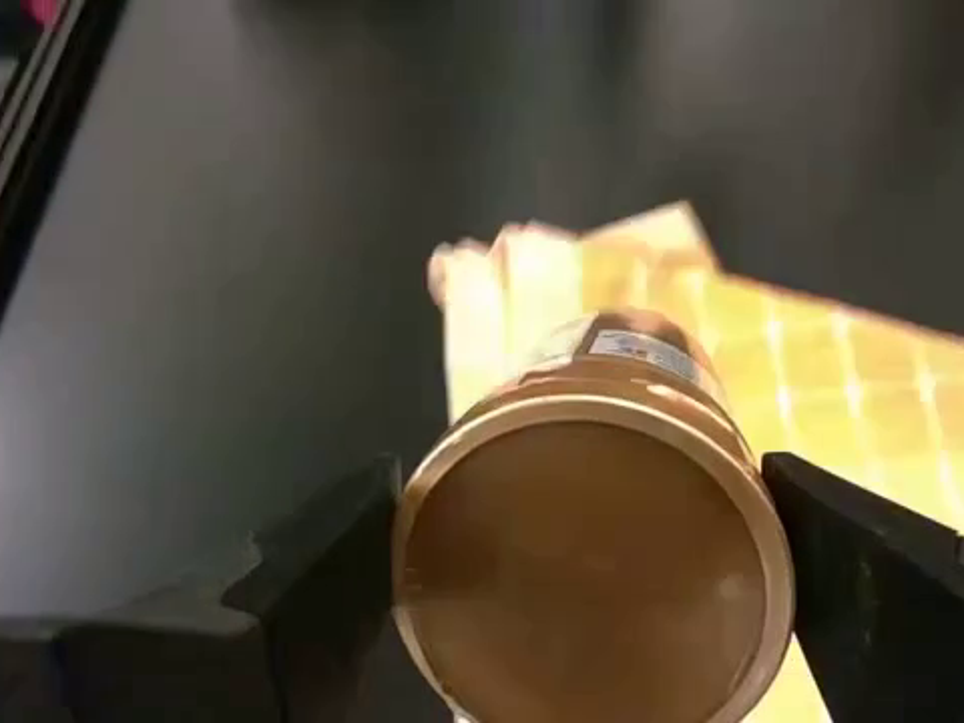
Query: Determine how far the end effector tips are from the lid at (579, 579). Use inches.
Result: 0.8 in
